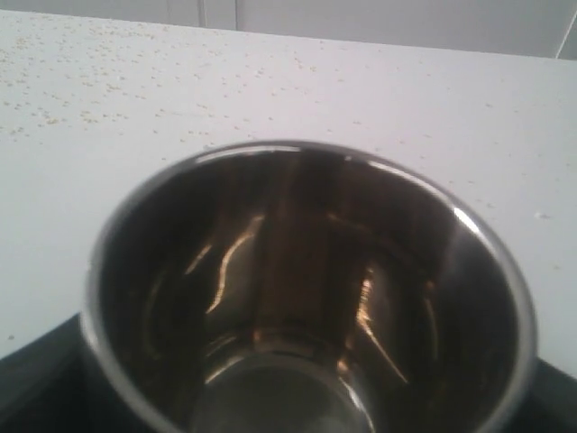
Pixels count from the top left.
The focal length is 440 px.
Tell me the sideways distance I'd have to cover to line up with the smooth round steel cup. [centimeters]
About 1.3 cm to the right.

